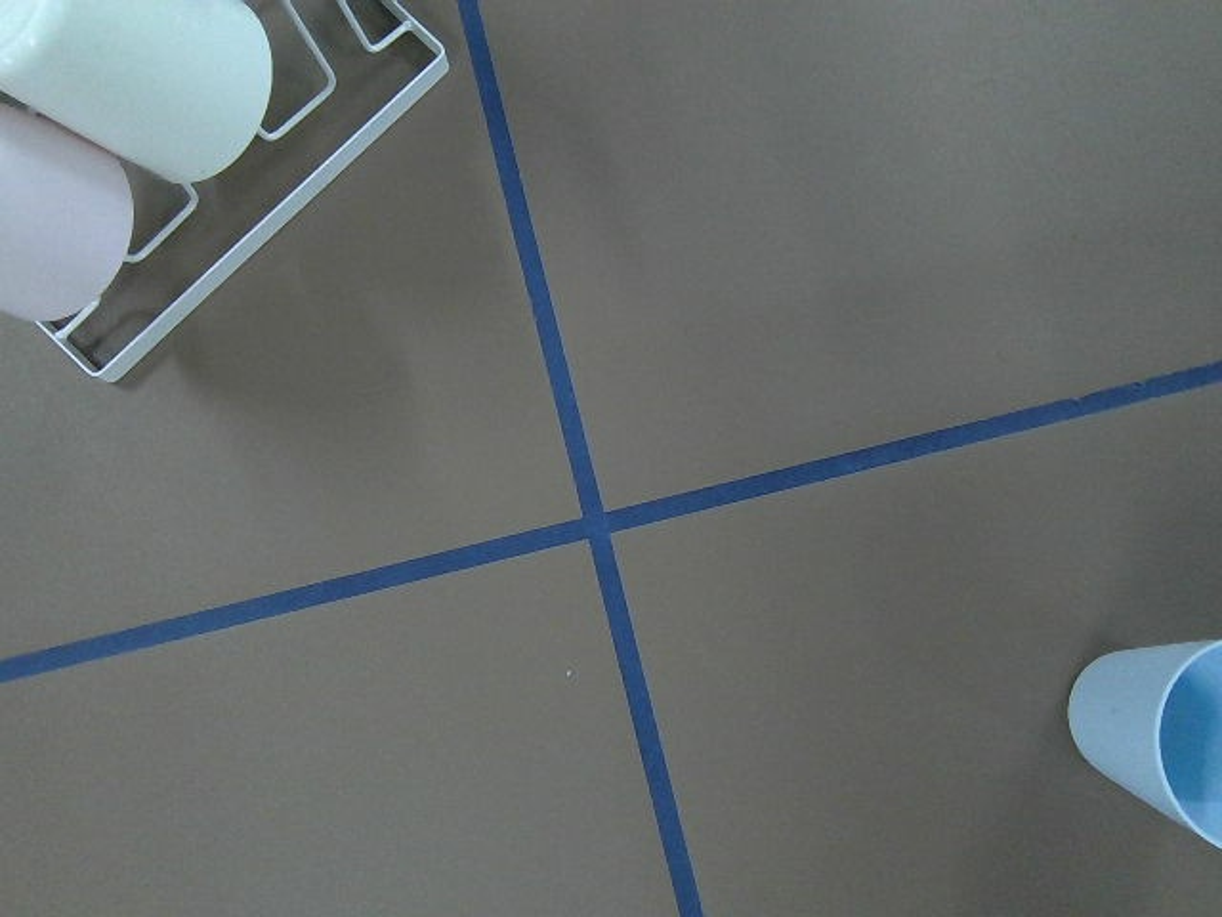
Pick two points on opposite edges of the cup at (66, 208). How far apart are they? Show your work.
Physical size ~ 6.7 cm
Endpoints: (66, 130), (66, 316)
Size in the image = 316 - 130 = 186 px
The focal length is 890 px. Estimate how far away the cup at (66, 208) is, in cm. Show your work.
Distance from the camera = focal length * physical size / size in the image = 890 * 6.7 / 186 = 32.1 cm
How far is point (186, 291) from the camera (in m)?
0.41
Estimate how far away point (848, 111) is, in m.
0.44
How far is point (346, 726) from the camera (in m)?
0.40
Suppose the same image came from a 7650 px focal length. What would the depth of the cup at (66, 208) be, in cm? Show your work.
Distance from the camera = focal length * physical size / size in the image = 7650 * 6.7 / 186 = 275.6 cm
